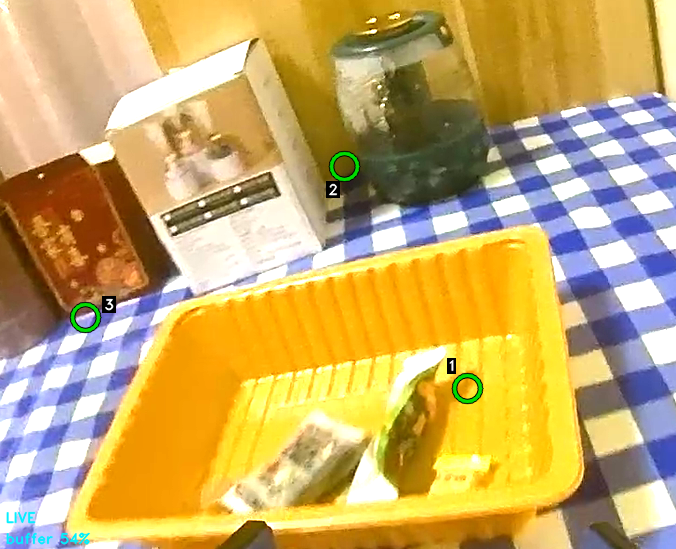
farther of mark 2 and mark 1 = mark 2
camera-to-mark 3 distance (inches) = 27.0
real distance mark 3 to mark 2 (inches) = 12.2
